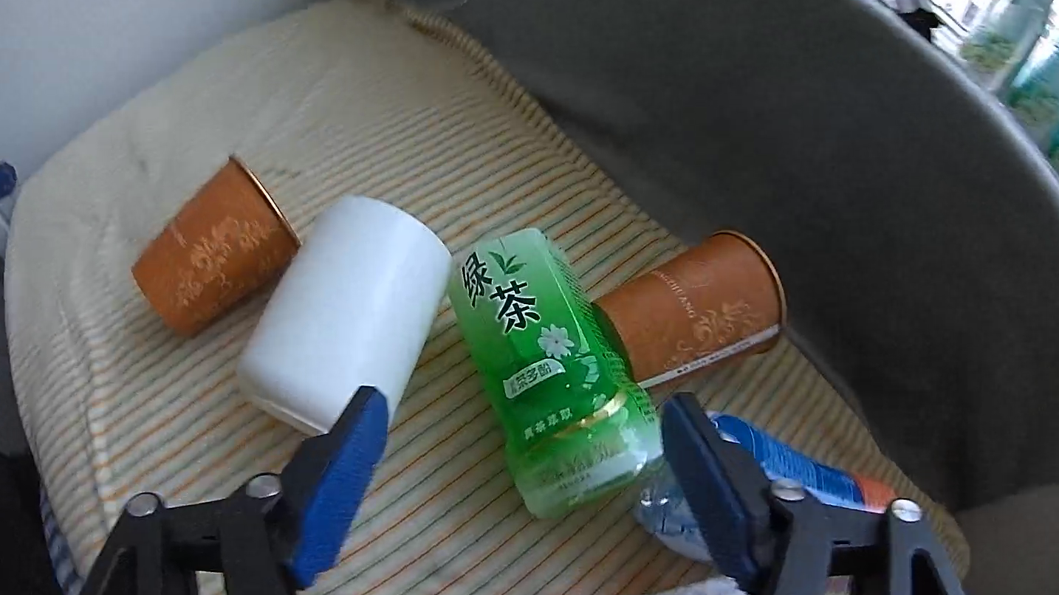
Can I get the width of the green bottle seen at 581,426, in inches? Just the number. 2.1
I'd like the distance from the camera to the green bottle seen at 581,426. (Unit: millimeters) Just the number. 154
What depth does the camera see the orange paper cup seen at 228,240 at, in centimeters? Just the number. 18.7
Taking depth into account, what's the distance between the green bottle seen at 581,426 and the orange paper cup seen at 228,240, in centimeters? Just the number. 18.1
